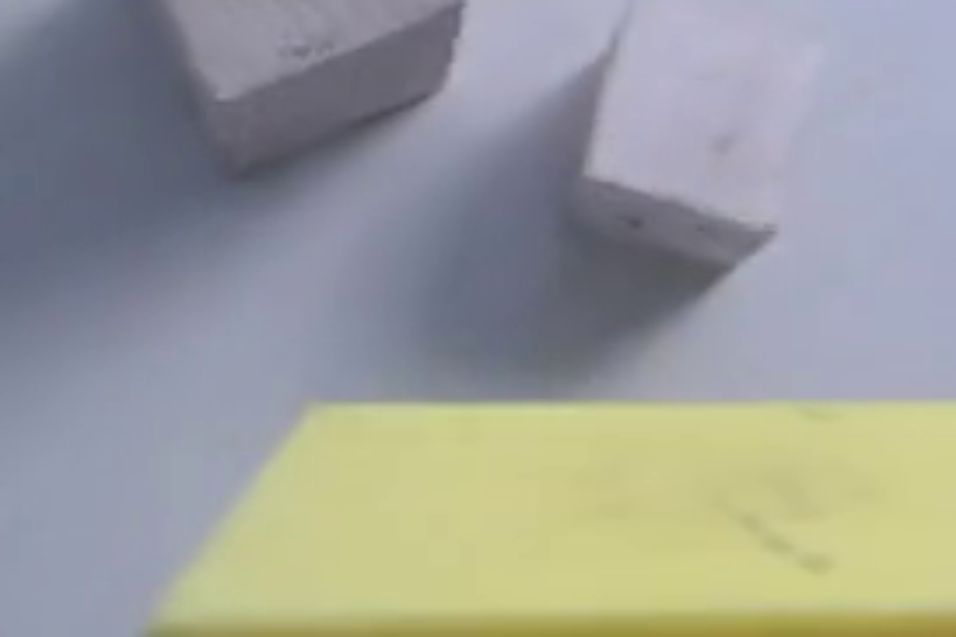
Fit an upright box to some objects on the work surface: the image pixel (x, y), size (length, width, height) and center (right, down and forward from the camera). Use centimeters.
- white wooden block: [702, 110]; [4.3, 3.9, 4.0]; [4.2, -3.5, 35.4] cm

